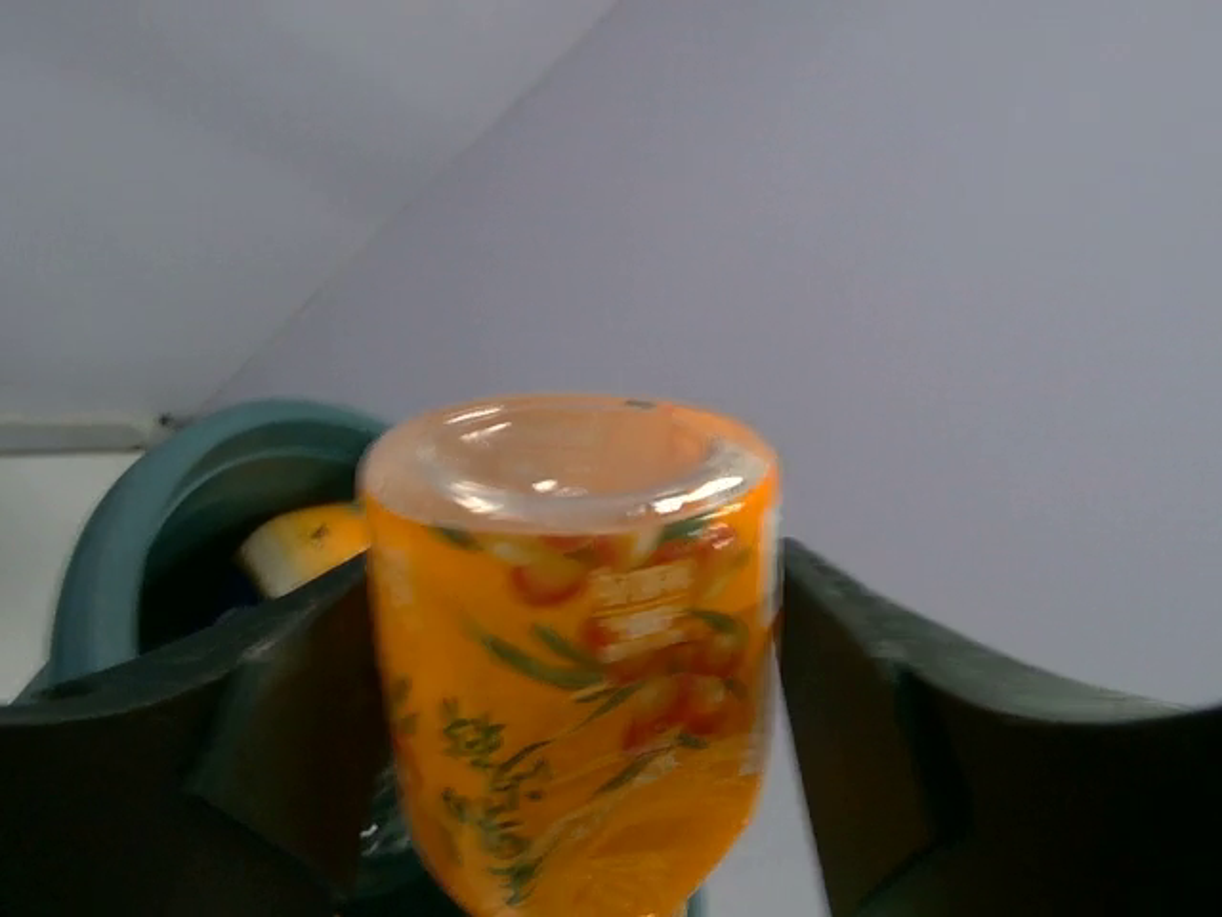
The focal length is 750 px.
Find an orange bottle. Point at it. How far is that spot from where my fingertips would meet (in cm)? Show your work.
Where the fingertips would meet: pixel (587, 551), depth ≈ 14.9 cm
Orange bottle: pixel (575, 553), depth ≈ 10.3 cm
Ahead = object depth - fingertip depth = 10.3 - 14.9 = -4.6 cm
Right of the fingertips ≈ 0.0 cm
Down from the fingertips ≈ -0.5 cm
Straight-line distance = √(ahead² + right² + down²) = √((-4.6)² + 0.0² + (-0.5)²) = 4.6 cm
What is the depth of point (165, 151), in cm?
37.6
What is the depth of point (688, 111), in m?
0.463
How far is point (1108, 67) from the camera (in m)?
0.385
